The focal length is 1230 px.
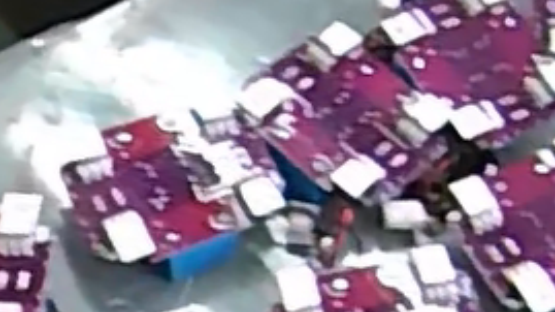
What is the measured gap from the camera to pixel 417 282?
593 mm

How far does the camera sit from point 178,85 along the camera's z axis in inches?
26.15

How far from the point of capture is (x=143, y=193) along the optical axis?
615mm

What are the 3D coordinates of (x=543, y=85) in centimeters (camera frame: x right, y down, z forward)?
(14.6, -3.9, 66.8)

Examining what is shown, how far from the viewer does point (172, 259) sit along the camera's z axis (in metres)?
0.612

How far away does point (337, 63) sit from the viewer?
670 mm

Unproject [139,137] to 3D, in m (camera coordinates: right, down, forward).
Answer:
(-0.071, -0.010, 0.640)

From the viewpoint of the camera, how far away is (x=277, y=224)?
2.081ft

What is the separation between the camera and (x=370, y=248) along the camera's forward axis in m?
0.629

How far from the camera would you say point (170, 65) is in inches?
26.70

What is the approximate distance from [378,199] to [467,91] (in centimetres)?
8.4

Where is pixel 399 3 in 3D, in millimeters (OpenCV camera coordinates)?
(69, -86, 693)

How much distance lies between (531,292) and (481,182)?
6.5cm

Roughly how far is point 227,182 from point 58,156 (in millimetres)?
92

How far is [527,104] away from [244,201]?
0.550ft

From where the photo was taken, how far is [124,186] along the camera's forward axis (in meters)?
0.617

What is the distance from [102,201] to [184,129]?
0.200ft

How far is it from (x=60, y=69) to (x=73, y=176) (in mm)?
91
